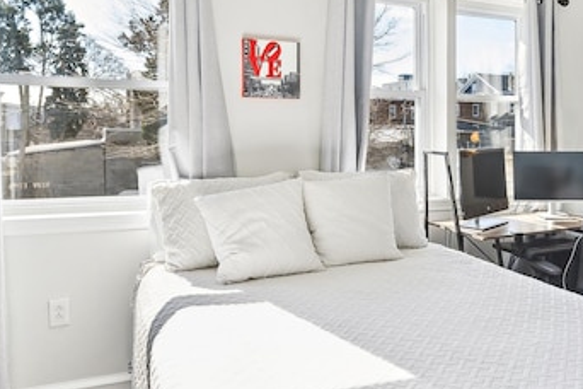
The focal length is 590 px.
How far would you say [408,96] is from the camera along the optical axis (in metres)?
3.66

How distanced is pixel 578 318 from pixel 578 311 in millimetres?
70

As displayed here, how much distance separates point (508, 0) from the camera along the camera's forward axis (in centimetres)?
379

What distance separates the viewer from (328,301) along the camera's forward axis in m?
2.12

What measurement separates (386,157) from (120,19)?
1.70m

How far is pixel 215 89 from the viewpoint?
9.91 ft

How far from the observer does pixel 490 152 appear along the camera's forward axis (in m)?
3.43

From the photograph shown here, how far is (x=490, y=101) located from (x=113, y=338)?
2.68 metres

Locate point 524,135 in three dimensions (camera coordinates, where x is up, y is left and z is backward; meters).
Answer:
(0.41, -1.63, -3.90)

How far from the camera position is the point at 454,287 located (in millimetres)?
2222

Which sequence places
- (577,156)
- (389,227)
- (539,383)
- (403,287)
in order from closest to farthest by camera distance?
1. (539,383)
2. (403,287)
3. (389,227)
4. (577,156)

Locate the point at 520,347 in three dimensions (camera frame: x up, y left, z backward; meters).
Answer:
(-0.43, -0.64, -1.60)

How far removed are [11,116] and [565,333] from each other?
2588 millimetres

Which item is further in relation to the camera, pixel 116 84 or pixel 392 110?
pixel 392 110

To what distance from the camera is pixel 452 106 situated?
3667 millimetres

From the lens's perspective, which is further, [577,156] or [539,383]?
[577,156]

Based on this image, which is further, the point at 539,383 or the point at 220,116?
the point at 220,116

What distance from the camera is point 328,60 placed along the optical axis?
3.24 meters

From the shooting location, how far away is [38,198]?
303cm

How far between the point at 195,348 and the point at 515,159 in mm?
2562

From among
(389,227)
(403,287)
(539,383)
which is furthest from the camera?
(389,227)

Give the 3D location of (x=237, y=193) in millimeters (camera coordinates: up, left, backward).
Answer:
(8, 221, -2640)

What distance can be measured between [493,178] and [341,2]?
138 centimetres
